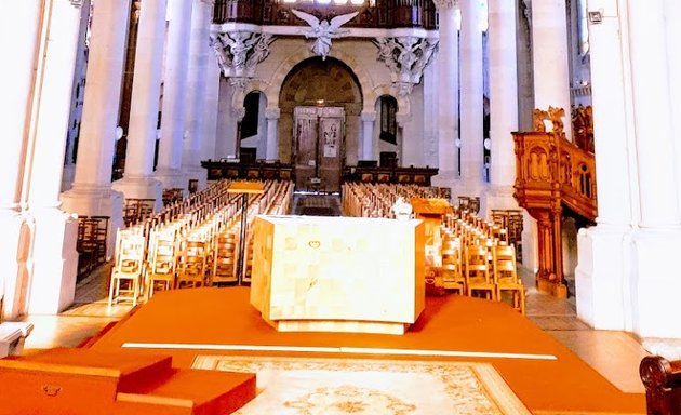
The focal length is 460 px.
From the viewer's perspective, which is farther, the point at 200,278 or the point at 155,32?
the point at 155,32

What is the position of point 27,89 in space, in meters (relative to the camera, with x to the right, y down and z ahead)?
(-3.47, -1.31, 5.07)

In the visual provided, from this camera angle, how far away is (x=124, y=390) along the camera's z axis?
2.08 m

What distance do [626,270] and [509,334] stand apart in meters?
2.09

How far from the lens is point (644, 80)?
4.93 metres

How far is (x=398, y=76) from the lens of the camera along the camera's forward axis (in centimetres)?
2445

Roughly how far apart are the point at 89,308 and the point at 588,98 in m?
17.6

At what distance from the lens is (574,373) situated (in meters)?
2.89

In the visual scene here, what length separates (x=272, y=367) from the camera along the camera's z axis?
289 centimetres

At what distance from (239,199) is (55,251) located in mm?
6786

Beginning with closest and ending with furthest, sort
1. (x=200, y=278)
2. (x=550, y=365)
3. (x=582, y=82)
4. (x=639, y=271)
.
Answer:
(x=550, y=365), (x=639, y=271), (x=200, y=278), (x=582, y=82)

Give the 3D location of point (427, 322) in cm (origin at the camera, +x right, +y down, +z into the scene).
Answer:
(75, 100, 396)

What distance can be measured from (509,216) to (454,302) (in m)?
6.40

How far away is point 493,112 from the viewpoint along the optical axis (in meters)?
11.5

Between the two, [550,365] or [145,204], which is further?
[145,204]

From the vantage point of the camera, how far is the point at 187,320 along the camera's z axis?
3830 millimetres

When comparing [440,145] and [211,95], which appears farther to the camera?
[211,95]

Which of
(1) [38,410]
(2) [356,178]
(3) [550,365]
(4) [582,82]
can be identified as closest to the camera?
(1) [38,410]

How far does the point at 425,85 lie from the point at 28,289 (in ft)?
71.1

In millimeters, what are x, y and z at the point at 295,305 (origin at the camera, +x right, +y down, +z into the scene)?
(-340, 741, 3467)

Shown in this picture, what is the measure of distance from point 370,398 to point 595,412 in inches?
45.8

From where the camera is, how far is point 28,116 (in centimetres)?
512

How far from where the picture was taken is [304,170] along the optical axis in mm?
23812
